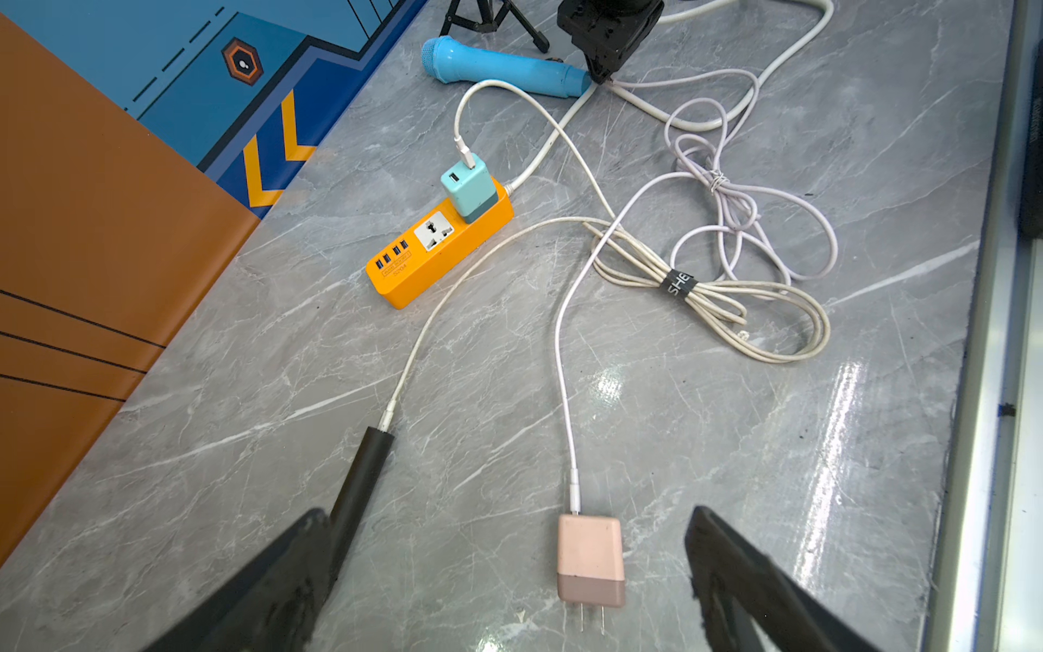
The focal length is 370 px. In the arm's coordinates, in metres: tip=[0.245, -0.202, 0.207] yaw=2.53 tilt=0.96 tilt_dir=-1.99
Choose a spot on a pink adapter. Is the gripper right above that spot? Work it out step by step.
Pink adapter: at (589, 557)
Going straight down, the gripper lands at: (579, 520)
Offset right in the picture ≈ 0.004 m
Offset up in the picture ≈ -0.020 m
Picture right, in the arm's axes = (cos(yaw), sin(yaw)) = (cos(2.53), sin(2.53)) = (-0.819, 0.574)
Picture up, in the arm's axes = (-sin(yaw), cos(yaw)) = (-0.574, -0.819)
Move = offset right × picture right + offset up × picture up = 0.004 × (-0.819, 0.574) + (-0.020) × (-0.574, -0.819) = (0.008, 0.019) m
New position = tip + move = (0.245, -0.202) + (0.008, 0.019) = (0.253, -0.183) m
Distance to move = √(0.008² + 0.019²) = 0.021 m
Lined up (within 0.02 m)? 0.021 ≥ 0.02, so no
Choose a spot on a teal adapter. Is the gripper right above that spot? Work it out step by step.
Teal adapter: at (469, 189)
Going straight down, the gripper lands at: (579, 520)
Offset right in the picture ≈ -0.072 m
Offset up in the picture ≈ 0.247 m
Picture right, in the arm's axes = (cos(yaw), sin(yaw)) = (cos(2.53), sin(2.53)) = (-0.819, 0.574)
Picture up, in the arm's axes = (-sin(yaw), cos(yaw)) = (-0.574, -0.819)
Move = offset right × picture right + offset up × picture up = -0.072 × (-0.819, 0.574) + 0.247 × (-0.574, -0.819) = (-0.083, -0.244) m
New position = tip + move = (0.245, -0.202) + (-0.083, -0.244) = (0.162, -0.446) m
Distance to move = √((-0.083)² + (-0.244)²) = 0.258 m
Lined up (within 0.02 m)? 0.258 ≥ 0.02, so no
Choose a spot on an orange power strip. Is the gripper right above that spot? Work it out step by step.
Orange power strip: at (440, 248)
Going straight down, the gripper lands at: (579, 520)
Offset right in the picture ≈ -0.115 m
Offset up in the picture ≈ 0.223 m
Picture right, in the arm's axes = (cos(yaw), sin(yaw)) = (cos(2.53), sin(2.53)) = (-0.819, 0.574)
Picture up, in the arm's axes = (-sin(yaw), cos(yaw)) = (-0.574, -0.819)
Move = offset right × picture right + offset up × picture up = -0.115 × (-0.819, 0.574) + 0.223 × (-0.574, -0.819) = (-0.034, -0.249) m
New position = tip + move = (0.245, -0.202) + (-0.034, -0.249) = (0.211, -0.451) m
Distance to move = √((-0.034)² + (-0.249)²) = 0.251 m
Lined up (within 0.02 m)? 0.251 ≥ 0.02, so no
